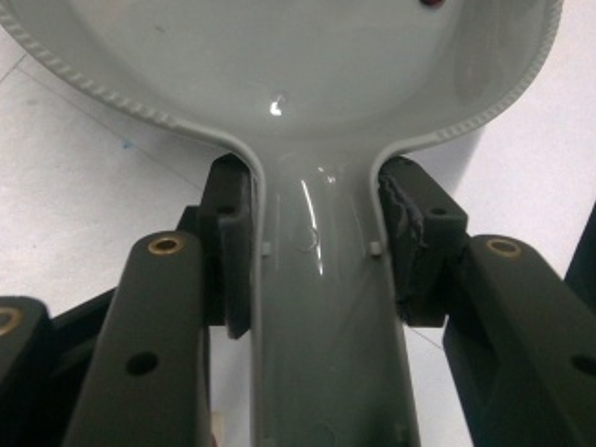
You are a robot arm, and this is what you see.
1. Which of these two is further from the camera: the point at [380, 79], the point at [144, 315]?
The point at [380, 79].
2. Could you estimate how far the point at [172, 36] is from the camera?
5.1 inches.
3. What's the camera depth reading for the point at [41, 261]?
4.6 inches.
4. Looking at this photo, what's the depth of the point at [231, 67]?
5.2 inches.
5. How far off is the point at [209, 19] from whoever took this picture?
5.3 inches.
